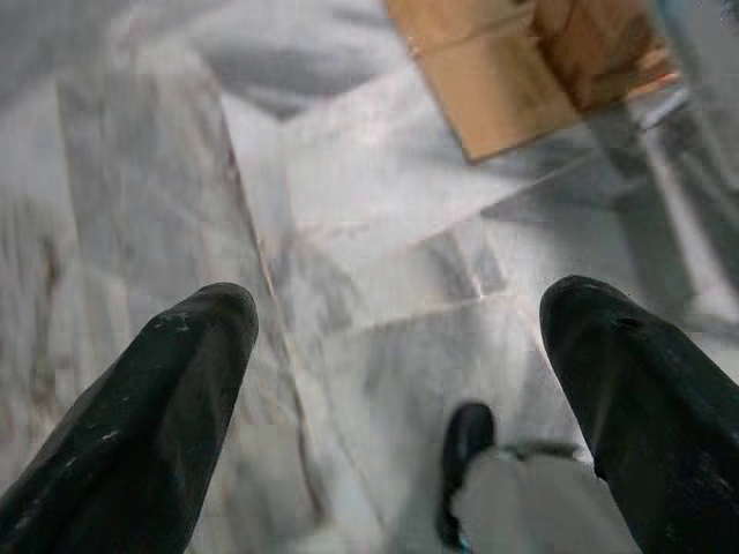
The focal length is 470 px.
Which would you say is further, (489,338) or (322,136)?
(322,136)

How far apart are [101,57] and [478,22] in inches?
29.32

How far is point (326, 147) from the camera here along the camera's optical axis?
2.720 feet

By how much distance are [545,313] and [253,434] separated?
26.11 inches

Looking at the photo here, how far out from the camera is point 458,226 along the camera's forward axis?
75.4 centimetres

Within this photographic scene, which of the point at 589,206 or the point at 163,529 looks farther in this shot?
the point at 589,206

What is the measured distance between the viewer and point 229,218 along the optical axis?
2.662 feet

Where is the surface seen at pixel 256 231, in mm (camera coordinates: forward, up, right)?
(796, 74, -195)

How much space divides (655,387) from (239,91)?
941 millimetres

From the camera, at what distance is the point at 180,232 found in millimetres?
818

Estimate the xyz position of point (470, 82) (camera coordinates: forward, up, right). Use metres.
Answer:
(0.838, 0.344, 0.174)

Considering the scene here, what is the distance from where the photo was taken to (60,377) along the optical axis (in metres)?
0.77

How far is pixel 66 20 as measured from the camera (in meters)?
0.98

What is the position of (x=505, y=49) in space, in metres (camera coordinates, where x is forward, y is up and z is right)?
(0.853, 0.411, 0.241)

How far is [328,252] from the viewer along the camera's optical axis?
76.7 cm

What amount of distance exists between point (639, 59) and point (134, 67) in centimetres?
91.1

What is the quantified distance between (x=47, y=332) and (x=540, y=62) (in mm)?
980

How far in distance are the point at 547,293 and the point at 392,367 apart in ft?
1.99

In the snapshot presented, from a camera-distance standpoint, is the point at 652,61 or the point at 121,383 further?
the point at 652,61

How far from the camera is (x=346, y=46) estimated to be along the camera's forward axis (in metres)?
0.89

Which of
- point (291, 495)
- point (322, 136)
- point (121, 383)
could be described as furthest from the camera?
point (322, 136)

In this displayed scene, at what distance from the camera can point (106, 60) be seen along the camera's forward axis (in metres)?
0.94

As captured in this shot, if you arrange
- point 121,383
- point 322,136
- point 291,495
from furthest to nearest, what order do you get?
point 322,136
point 291,495
point 121,383
